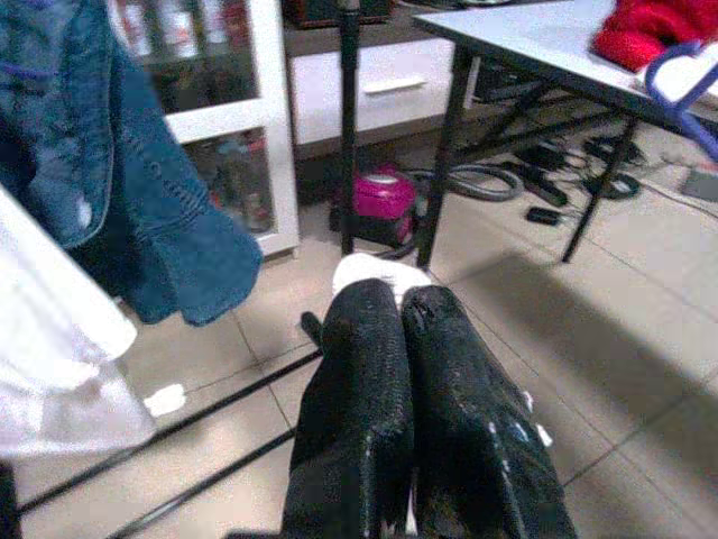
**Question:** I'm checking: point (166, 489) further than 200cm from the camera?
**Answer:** no

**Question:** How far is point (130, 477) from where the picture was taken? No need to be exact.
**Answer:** about 80cm

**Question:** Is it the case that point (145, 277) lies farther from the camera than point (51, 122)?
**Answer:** yes

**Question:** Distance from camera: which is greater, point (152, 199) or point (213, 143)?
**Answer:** point (213, 143)

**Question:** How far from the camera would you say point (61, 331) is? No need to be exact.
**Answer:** about 40cm

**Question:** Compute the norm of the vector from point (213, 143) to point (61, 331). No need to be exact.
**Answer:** about 71cm

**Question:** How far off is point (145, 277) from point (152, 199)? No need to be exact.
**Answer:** about 12cm

